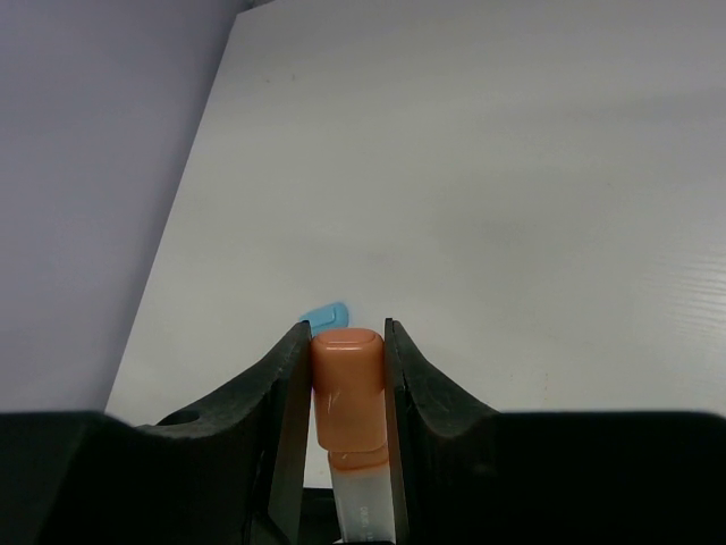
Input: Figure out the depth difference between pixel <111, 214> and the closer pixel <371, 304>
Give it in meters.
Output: About 0.212 metres
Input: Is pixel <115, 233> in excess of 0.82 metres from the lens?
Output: No
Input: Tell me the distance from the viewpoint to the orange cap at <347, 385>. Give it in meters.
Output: About 0.142 metres
